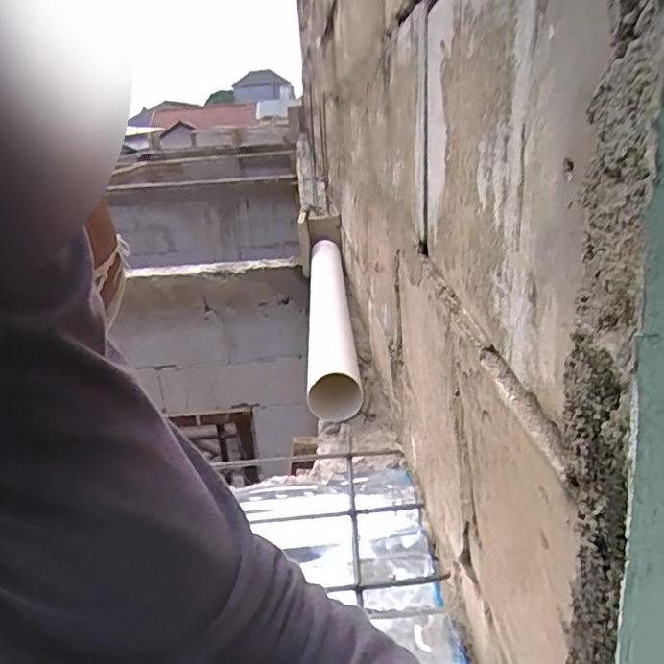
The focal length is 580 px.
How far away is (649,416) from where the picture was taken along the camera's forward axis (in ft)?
0.527

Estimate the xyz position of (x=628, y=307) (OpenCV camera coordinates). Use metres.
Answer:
(0.085, -0.007, 0.166)

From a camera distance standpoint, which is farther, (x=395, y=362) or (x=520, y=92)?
(x=395, y=362)

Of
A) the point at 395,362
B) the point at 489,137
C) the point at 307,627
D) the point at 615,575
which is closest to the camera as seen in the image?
the point at 615,575

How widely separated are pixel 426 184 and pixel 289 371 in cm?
170.3

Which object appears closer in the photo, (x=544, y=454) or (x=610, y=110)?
(x=610, y=110)

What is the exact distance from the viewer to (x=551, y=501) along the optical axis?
0.248m

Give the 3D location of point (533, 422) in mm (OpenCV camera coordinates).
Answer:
(93, 42, 267)

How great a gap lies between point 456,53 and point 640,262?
0.843ft

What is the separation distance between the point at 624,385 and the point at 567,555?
0.346 feet

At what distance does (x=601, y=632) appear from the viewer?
0.209m

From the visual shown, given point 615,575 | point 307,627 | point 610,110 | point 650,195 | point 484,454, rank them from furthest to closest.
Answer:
point 484,454, point 307,627, point 615,575, point 610,110, point 650,195

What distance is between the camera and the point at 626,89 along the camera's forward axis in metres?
0.158

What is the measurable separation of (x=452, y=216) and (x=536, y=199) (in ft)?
0.526

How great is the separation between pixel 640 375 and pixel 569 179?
0.272 feet

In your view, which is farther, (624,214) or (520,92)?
(520,92)

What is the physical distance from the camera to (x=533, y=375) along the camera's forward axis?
255 millimetres

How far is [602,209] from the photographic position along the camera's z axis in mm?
174

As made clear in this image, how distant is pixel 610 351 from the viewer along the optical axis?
0.177 m

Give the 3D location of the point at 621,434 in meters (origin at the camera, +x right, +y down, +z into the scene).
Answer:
(0.088, 0.031, 0.176)

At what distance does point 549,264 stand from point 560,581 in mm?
137

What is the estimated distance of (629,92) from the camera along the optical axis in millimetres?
154

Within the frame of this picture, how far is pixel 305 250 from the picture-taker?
1.833 m
